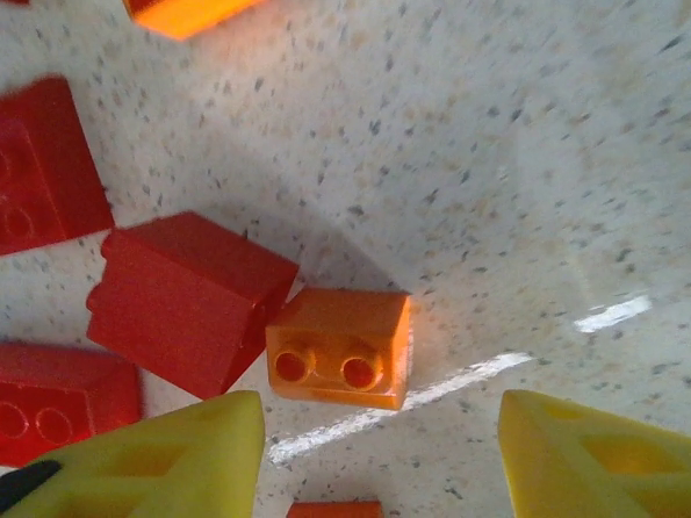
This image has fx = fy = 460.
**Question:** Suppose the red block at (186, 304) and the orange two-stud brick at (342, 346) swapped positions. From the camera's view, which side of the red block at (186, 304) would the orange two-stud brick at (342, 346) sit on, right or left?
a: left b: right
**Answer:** a

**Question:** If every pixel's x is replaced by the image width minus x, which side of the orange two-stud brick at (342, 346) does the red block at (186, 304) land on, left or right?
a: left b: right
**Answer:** b

